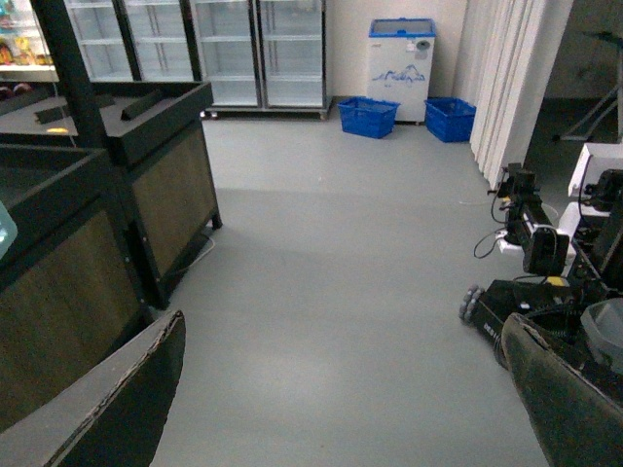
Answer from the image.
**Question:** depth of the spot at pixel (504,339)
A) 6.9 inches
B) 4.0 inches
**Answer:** B)

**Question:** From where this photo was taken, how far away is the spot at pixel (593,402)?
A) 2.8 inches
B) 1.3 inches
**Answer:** A)

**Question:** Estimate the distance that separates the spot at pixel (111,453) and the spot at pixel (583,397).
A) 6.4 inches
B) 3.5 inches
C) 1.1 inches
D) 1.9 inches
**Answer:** B)

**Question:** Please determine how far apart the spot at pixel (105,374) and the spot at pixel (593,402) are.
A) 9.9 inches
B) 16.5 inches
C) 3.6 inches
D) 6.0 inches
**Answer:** C)

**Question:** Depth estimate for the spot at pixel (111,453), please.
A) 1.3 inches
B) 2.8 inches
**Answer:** B)

